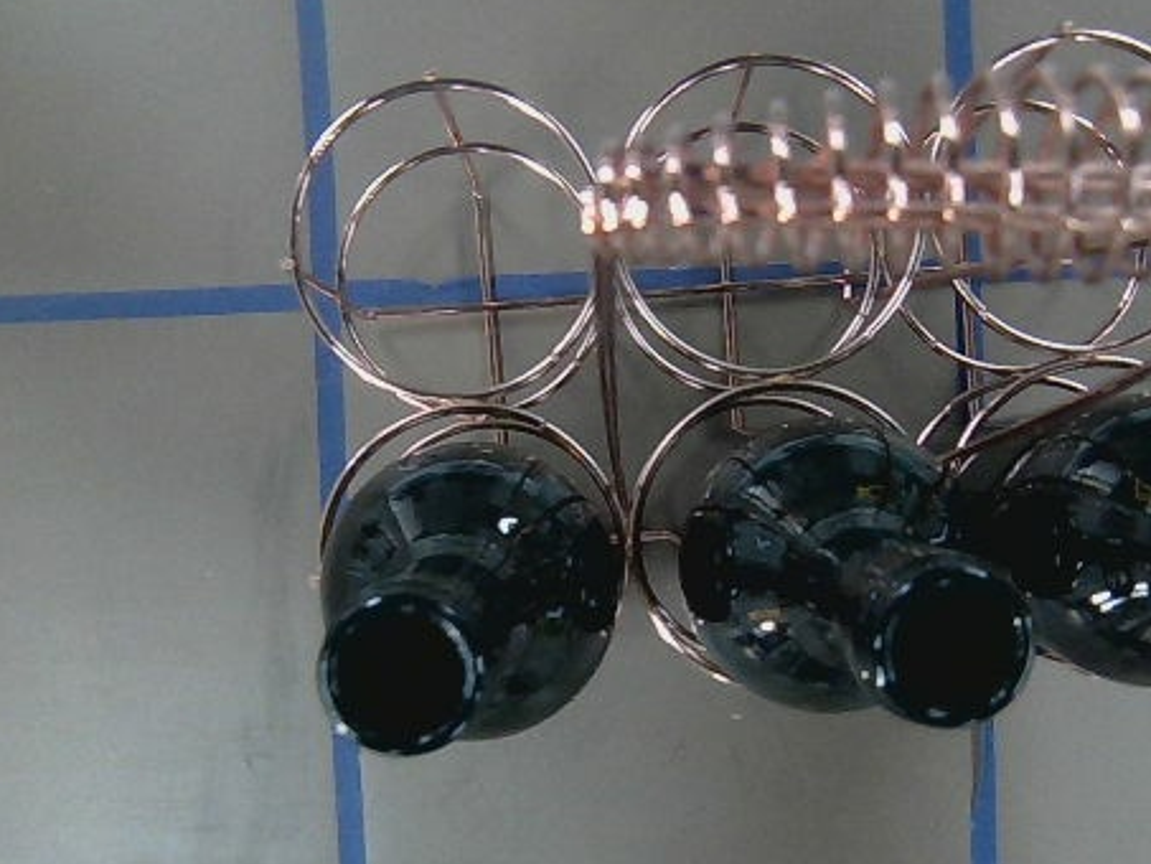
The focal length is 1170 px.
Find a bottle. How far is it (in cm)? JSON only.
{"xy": [468, 567], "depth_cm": 21.1}
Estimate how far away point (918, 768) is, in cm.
44.2
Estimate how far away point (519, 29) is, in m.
0.42
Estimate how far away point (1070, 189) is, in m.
0.12
